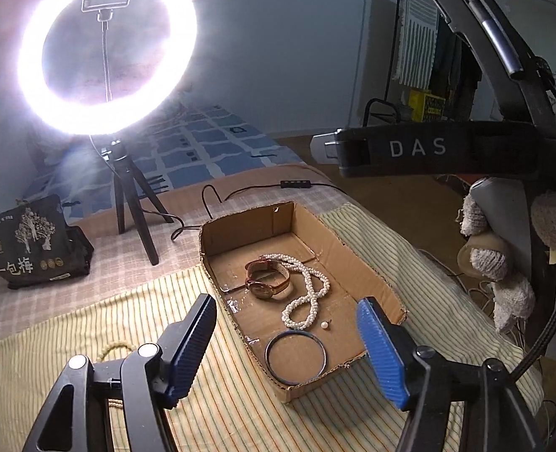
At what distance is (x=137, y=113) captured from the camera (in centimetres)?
30.2

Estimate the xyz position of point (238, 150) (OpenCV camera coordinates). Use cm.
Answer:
(-13.2, -25.0, 82.6)

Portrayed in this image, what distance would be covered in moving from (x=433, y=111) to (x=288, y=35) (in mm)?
1352

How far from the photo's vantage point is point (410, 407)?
0.06m

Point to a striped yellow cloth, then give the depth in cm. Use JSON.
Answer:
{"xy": [263, 430], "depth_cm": 20.3}

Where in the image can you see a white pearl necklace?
(309,295)

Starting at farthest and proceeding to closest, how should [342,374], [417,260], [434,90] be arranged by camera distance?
[434,90] → [417,260] → [342,374]

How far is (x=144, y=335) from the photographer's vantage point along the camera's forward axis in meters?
0.28

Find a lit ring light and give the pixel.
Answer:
(108, 52)

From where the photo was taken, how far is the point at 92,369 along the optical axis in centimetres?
6.5

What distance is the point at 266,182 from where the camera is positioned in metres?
0.61

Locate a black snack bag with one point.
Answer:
(31, 241)

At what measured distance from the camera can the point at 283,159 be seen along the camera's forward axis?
2.498 ft

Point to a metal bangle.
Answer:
[295,356]

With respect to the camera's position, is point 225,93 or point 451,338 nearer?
point 451,338

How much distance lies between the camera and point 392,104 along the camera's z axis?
157.6 cm

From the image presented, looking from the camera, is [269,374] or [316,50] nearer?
[269,374]

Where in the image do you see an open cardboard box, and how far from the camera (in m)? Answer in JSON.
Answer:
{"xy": [241, 224], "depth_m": 0.402}

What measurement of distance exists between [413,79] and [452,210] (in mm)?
1122

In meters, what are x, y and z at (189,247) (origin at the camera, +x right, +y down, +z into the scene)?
(-0.150, 0.036, 0.420)

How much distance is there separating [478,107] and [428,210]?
2.33 meters

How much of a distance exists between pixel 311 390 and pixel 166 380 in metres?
0.22

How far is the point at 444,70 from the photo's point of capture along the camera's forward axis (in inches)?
60.08
